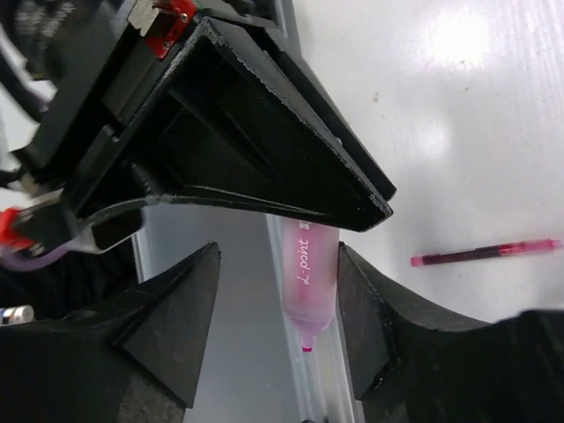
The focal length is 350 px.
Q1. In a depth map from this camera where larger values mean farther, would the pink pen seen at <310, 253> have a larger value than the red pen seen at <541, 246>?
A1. no

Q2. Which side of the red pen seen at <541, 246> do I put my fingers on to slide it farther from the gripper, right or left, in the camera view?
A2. left

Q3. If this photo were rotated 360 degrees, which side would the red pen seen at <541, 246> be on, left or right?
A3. right

